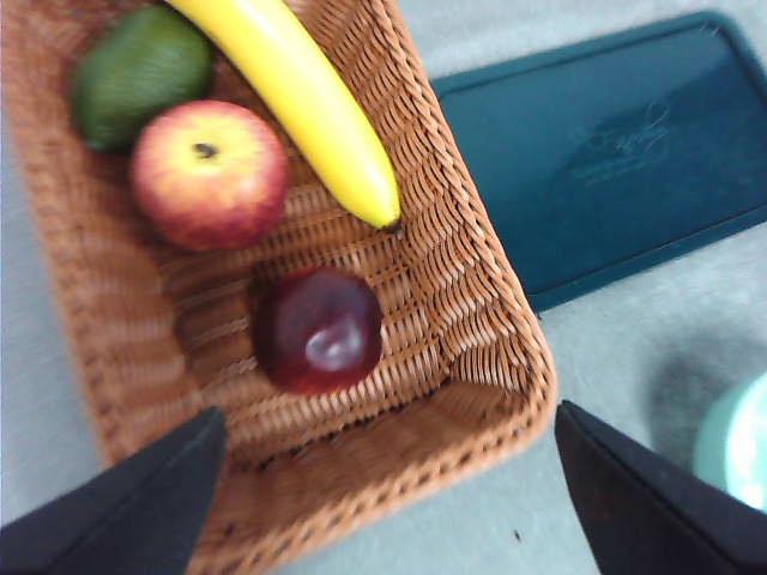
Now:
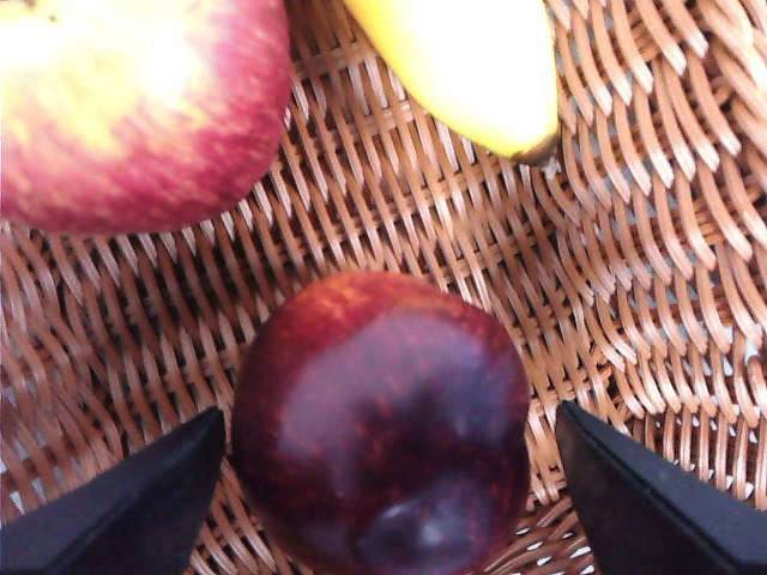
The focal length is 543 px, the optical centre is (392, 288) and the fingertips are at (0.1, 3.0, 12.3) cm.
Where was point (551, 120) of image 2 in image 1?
[396, 212]
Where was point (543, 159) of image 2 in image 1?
[396, 230]
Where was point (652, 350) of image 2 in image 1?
[452, 322]
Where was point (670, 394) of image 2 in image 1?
[462, 343]
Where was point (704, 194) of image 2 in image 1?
[455, 242]
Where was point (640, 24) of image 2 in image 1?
[427, 177]
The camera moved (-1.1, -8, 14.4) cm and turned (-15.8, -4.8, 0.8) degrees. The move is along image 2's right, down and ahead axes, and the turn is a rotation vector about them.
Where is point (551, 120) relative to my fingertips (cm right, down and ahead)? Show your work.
In image 1: (396, 212)
Lens distortion: small
Without the rotation = (396, 212) rotated by (15.8, 4.8, -0.8) degrees = (442, 48)
Parallax in x = 442 − 551 = -109 px
Pixels from centre = 442 − 392 = 50 px
Depth = (focal length × move right − pixels from centre × move ahead) / parallax = (543 × (-1.1) − 50 × 14.4) / (-109) = (-597.3 − 720) / (-109) = -1317.3 / (-109) = 12.1 cm
Right of the camera = (x − centre x) × depth / focal length = (551 − 392) × 12.1 / 543 = 3.5 cm
Down from the camera = (y − centre y) × depth / focal length = (120 − 288) × 12.1 / 543 = -3.7 cm
Offset = (right, down, depth) − fingertips = (3.5, -3.7, 12.1) − (0.1, 3.0, 12.3) = (3.4, -6.7, -0.2) cm
Between the fingers? no
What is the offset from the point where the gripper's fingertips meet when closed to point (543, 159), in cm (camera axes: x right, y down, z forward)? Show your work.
In image 1: (396, 230)
Lens distortion: small
Without the rotation = (396, 230) rotated by (15.8, 4.8, -0.8) degrees = (442, 69)
Parallax in x = 442 − 543 = -101 px
Pixels from centre = 442 − 392 = 50 px
Depth = (focal length × move right − pixels from centre × move ahead) / parallax = (543 × (-1.1) − 50 × 14.4) / (-101) = (-597.3 − 720) / (-101) = -1317.3 / (-101) = 13.0 cm
Right of the camera = (x − centre x) × depth / focal length = (543 − 392) × 13.0 / 543 = 3.6 cm
Down from the camera = (y − centre y) × depth / focal length = (159 − 288) × 13.0 / 543 = -3.1 cm
Offset = (right, down, depth) − fingertips = (3.6, -3.1, 13.0) − (0.1, 3.0, 12.3) = (3.5, -6.1, 0.7) cm
Between the fingers? no
